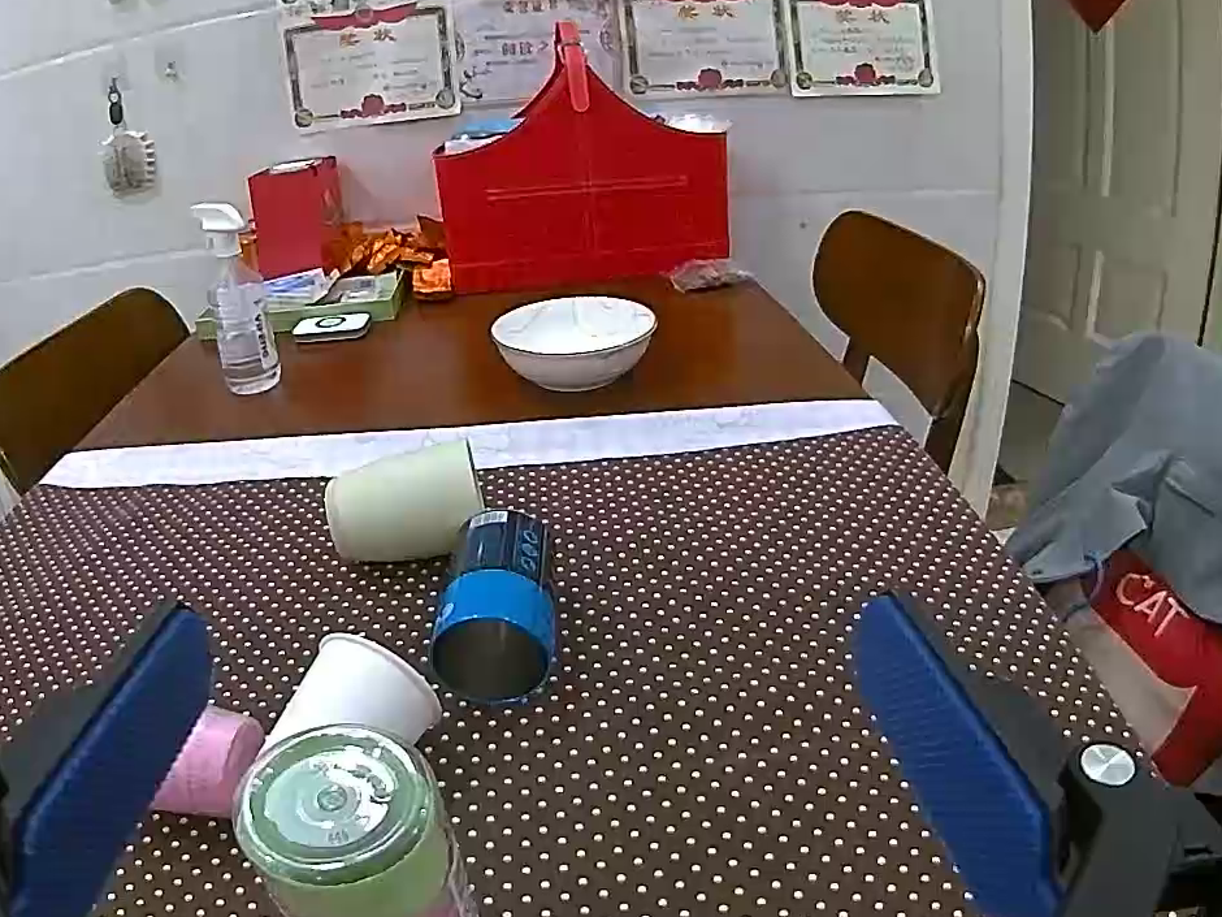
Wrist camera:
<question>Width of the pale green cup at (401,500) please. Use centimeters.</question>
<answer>Roughly 7.4 cm</answer>
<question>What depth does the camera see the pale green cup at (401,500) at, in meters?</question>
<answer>Roughly 0.531 m</answer>
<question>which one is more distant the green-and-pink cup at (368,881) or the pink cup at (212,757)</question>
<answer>The pink cup</answer>
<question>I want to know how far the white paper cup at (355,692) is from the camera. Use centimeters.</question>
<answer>Roughly 36.1 cm</answer>
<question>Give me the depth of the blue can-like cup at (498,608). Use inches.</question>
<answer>Roughly 16.3 in</answer>
